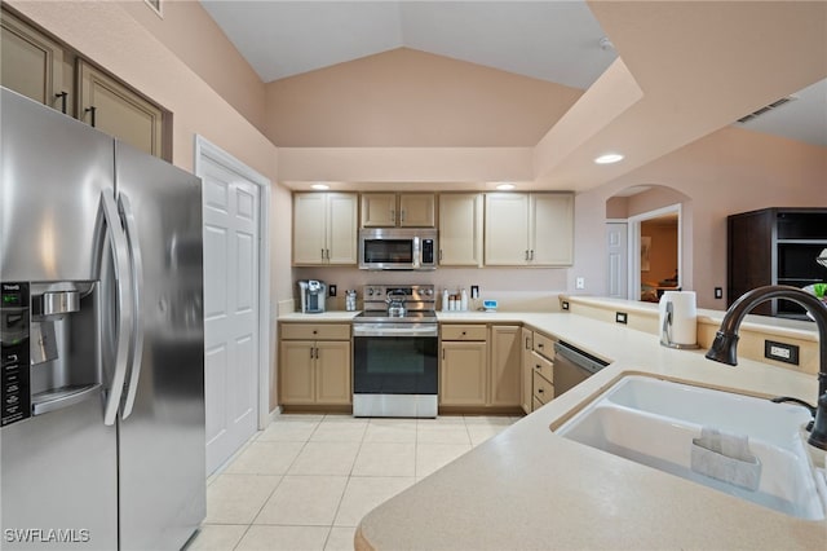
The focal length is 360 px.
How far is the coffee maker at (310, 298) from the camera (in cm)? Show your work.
Opposite edges: (312, 279), (312, 313)
True span ≈ 32.9 cm
Span in the image = 313 - 279 = 34 px
Depth = focal length × true span / span in the image = 360 × 32.9 / 34 = 348.4 cm
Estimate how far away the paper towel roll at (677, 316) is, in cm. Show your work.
Opposite edges: (677, 290), (677, 348)
True span ≈ 31.2 cm
Span in the image = 348 - 290 = 58 px
Depth = focal length × true span / span in the image = 360 × 31.2 / 58 = 193.7 cm
